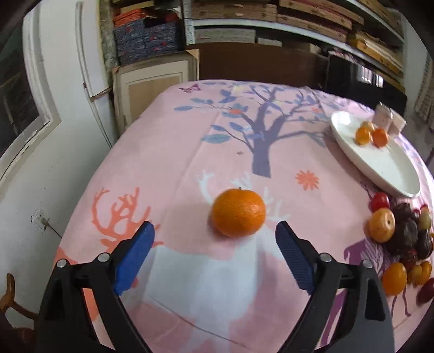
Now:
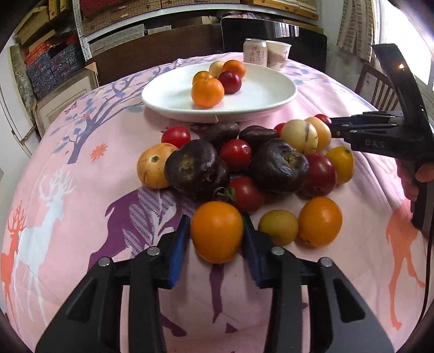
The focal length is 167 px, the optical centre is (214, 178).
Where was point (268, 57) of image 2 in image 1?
[390, 127]
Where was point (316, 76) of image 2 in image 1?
[413, 155]
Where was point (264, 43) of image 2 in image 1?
[391, 114]
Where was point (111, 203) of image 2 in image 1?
[346, 247]
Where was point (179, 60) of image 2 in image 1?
[310, 89]
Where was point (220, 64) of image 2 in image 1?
[372, 127]
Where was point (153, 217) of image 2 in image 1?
[374, 263]
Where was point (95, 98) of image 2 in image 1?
[235, 94]
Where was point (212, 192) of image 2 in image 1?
[404, 251]
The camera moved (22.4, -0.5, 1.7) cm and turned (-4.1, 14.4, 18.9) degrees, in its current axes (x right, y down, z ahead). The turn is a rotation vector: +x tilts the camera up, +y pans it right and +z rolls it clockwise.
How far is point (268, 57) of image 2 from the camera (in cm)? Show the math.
Match in image 1: (390, 127)
Lens distortion: too large to triangulate
Estimated depth ≈ 35.0 cm
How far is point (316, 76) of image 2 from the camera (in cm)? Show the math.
Match in image 1: (413, 155)
Lens distortion: too large to triangulate
Estimated depth ≈ 32.6 cm
